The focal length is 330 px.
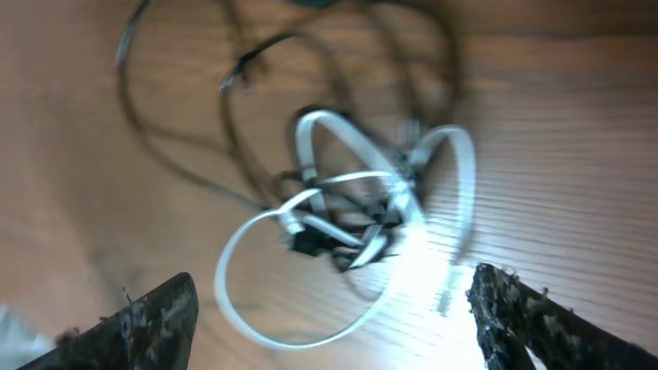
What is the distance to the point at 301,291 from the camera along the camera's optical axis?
0.261 m

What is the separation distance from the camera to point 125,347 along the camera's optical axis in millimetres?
67

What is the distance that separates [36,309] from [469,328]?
776 millimetres

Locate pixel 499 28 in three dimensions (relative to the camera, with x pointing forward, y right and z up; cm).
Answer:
(15.7, 8.2, 7.4)

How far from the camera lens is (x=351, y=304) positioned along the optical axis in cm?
23.9

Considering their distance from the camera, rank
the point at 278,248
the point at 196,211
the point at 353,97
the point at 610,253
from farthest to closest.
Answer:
1. the point at 196,211
2. the point at 278,248
3. the point at 353,97
4. the point at 610,253

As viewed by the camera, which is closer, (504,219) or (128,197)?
(504,219)

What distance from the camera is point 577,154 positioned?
0.500ft

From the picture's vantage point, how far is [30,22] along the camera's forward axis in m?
0.391

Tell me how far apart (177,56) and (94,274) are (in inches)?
13.99

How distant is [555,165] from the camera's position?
158 mm

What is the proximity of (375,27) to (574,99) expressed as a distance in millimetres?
105

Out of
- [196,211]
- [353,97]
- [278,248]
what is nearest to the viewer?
[353,97]

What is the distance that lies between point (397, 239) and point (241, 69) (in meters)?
0.163

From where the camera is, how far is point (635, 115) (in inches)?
5.48

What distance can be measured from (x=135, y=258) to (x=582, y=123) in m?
0.428

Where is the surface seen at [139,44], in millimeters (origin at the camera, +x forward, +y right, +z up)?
(297, -167, 125)

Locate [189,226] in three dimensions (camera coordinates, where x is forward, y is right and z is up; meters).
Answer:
(0.317, -0.130, -0.041)

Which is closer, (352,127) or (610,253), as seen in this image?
(610,253)

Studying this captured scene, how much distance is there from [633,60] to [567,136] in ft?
0.120

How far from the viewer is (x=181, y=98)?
0.283m

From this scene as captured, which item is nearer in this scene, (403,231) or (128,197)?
(403,231)

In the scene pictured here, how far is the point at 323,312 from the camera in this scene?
0.835ft
